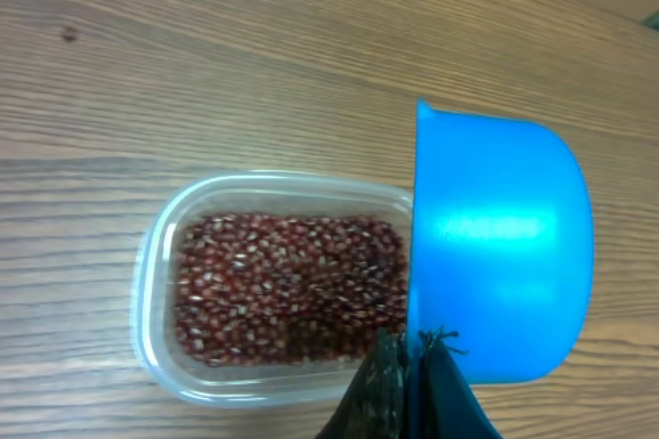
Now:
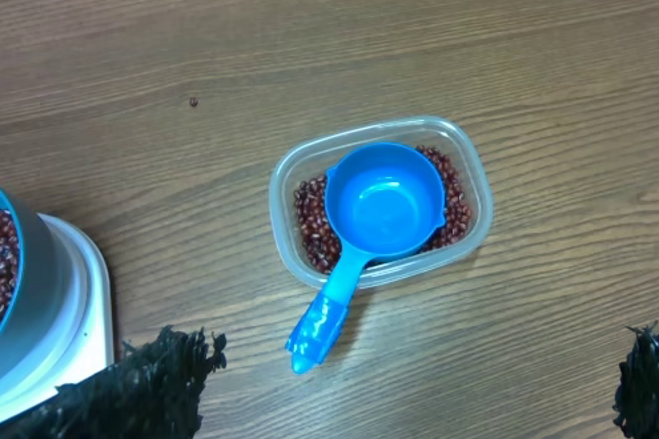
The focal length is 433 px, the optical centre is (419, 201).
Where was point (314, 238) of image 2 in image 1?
[193, 302]
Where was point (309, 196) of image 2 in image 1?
[206, 239]
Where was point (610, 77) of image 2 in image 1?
hidden
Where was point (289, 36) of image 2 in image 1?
[245, 4]
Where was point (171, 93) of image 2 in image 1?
[33, 7]
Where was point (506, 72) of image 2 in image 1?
hidden
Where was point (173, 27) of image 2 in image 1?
out of view
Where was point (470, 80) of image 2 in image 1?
hidden
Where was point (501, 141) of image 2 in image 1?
hidden
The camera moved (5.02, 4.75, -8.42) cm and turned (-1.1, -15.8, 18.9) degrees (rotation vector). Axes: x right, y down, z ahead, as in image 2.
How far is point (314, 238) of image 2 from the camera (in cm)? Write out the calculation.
Match in image 1: (193, 302)
Lens distortion: small
With the camera's turn undone = (193, 302) rotated by (1.1, 15.8, -18.9) degrees = (366, 328)
Disparity in y = 328 - 238 = 90 px
Pixels from centre = 328 - 201 = 127 px
Depth = (focal length * move down - pixels from centre * move ahead) / disparity = (433 * 4.75 - 127 * (-8.42)) / 90 = (2056.75 - (-1069.34)) / 90 = 3126.09 / 90 = 34.7 cm
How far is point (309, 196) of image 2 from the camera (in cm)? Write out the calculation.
Match in image 1: (206, 239)
Lens distortion: small
With the camera's turn undone = (206, 239) rotated by (1.1, 15.8, -18.9) degrees = (358, 271)
Disparity in y = 271 - 196 = 75 px
Pixels from centre = 271 - 201 = 70 px
Depth = (focal length * move down - pixels from centre * move ahead) / disparity = (433 * 4.75 - 70 * (-8.42)) / 75 = (2056.75 - (-589.4)) / 75 = 2646.15 / 75 = 35.3 cm
